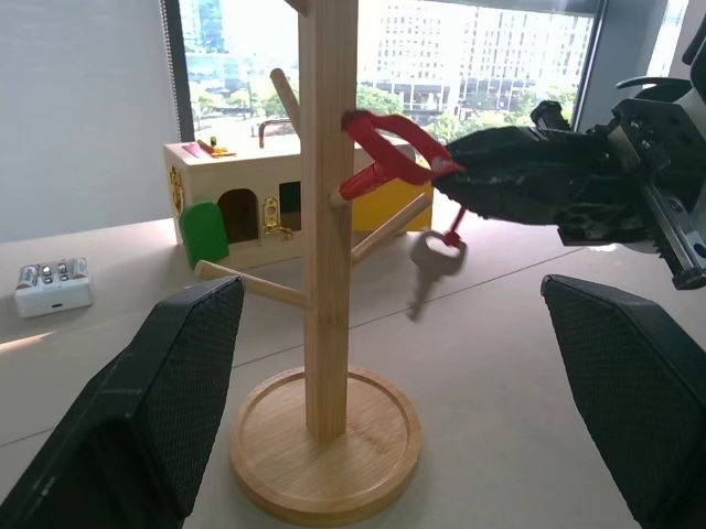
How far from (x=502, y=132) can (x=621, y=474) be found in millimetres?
142

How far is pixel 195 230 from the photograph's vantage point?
1.514ft

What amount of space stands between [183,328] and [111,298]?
0.42 meters

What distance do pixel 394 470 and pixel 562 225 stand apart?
0.518 ft

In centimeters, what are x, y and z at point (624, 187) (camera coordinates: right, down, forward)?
(11.7, -3.4, 18.4)

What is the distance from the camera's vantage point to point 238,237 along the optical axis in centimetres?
51.8

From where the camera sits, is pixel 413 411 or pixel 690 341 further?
pixel 413 411

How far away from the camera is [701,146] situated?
0.17 metres

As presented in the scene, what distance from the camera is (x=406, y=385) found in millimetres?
316

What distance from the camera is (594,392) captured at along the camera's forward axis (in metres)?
0.08

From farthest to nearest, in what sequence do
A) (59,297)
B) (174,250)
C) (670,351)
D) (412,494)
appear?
(174,250), (59,297), (412,494), (670,351)

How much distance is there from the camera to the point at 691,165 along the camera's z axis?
6.75 inches

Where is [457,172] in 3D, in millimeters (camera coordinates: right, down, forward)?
(42, -38, 175)

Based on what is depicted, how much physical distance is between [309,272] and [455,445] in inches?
5.65

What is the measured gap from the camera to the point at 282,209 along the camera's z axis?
517 mm

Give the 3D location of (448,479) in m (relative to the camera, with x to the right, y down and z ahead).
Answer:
(0.054, 0.121, 0.243)

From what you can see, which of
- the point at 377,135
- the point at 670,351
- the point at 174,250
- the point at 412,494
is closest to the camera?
the point at 670,351

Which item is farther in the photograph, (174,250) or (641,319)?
(174,250)

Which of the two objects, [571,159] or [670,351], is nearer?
[670,351]

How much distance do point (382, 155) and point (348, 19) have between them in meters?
0.06

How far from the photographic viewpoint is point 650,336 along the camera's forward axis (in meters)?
0.07

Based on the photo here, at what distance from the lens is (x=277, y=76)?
0.23 metres

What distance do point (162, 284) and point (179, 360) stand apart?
41.6cm
